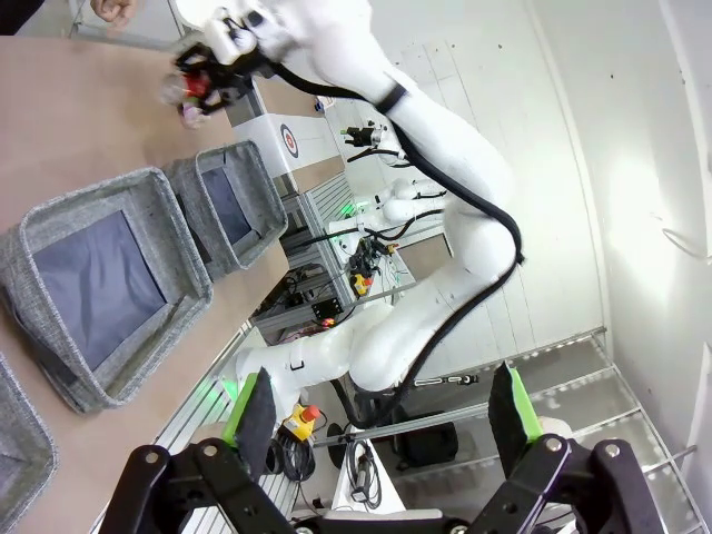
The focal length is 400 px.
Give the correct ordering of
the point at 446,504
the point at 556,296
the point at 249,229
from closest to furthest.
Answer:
the point at 249,229
the point at 446,504
the point at 556,296

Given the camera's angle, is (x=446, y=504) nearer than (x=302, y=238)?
No

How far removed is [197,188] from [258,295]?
1.034ft

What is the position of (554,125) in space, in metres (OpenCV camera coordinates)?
(1.705, -1.299, 3.112)

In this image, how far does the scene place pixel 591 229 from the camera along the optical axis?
3377mm

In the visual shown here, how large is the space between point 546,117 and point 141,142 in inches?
133.95

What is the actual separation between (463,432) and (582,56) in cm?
327.7

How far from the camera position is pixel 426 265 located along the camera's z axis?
2803 mm

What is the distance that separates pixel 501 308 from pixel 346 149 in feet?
6.952

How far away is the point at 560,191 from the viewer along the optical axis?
3.311 m

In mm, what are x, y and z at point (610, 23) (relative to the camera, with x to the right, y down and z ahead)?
(1499, -1496, 1754)

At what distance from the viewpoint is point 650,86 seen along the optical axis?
1648 millimetres

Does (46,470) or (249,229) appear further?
(249,229)

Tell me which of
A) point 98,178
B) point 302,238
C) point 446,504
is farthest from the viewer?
point 446,504

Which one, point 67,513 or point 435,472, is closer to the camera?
point 67,513

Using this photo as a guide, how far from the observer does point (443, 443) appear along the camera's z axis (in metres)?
2.812

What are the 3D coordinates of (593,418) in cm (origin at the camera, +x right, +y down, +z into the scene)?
(199.1, 125.0, 290.1)

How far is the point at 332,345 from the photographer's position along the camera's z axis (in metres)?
0.869

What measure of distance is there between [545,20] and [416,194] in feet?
7.216

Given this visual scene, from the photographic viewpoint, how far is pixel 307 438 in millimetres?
1058

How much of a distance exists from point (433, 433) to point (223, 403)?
2399 millimetres

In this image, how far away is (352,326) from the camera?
88.1 cm

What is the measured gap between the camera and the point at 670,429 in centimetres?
235.3
